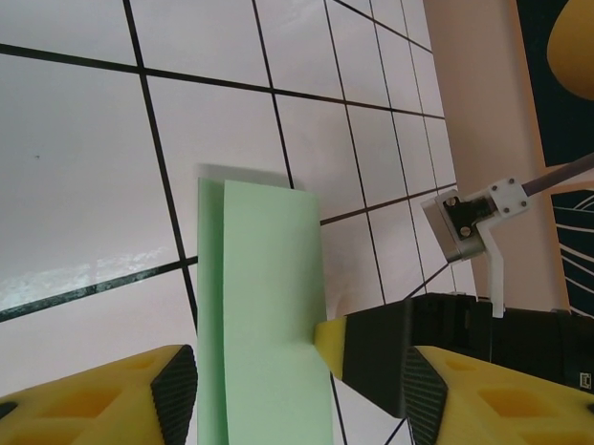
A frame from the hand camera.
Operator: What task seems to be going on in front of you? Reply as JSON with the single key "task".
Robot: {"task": "handling a pale green block-like object on a tiled surface"}
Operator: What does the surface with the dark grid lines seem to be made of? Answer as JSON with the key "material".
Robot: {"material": "ceramic tile"}
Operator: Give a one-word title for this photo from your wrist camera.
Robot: Gripping
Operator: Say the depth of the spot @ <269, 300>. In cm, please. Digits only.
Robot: 22.9
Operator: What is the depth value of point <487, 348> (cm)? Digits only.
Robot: 17.9
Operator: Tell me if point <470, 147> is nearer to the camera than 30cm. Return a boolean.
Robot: False
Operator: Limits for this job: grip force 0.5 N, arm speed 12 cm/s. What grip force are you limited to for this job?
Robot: 0.5 N
